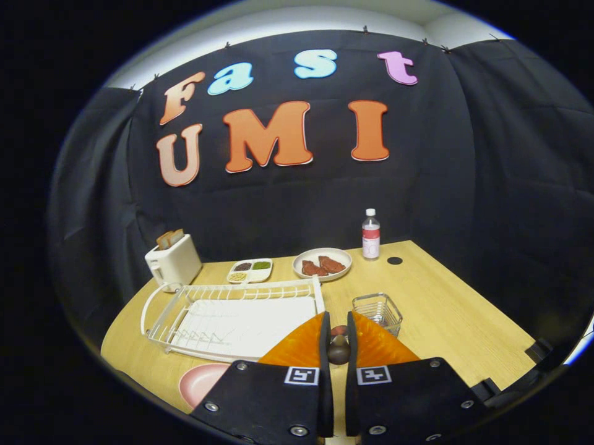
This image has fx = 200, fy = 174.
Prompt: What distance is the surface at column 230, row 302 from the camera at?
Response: Measured from the camera, the surface at column 230, row 302 is 497 mm away.

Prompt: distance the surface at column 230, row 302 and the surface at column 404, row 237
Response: The distance from the surface at column 230, row 302 to the surface at column 404, row 237 is 754 mm.

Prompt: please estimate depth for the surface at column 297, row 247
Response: Seen from the camera, the surface at column 297, row 247 lies at a depth of 853 mm.

